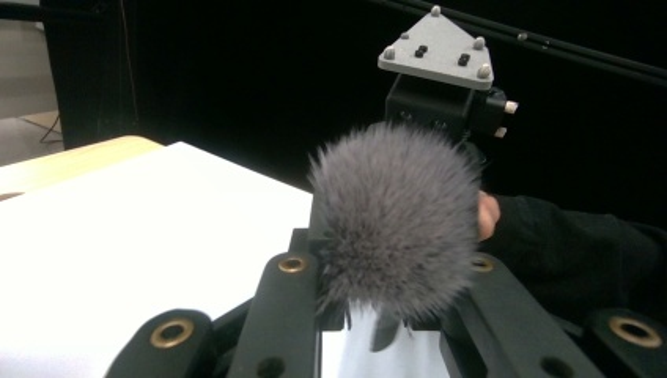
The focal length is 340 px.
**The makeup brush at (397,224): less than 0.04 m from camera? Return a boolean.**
False

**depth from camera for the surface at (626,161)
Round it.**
About 1.12 m.

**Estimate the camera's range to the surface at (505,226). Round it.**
The camera is 0.29 m from the surface at (505,226).

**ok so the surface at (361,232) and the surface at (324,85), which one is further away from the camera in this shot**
The surface at (324,85) is the more distant one.

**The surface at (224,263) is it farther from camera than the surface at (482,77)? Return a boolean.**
True

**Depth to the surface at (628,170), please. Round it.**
It's about 1.13 m away.

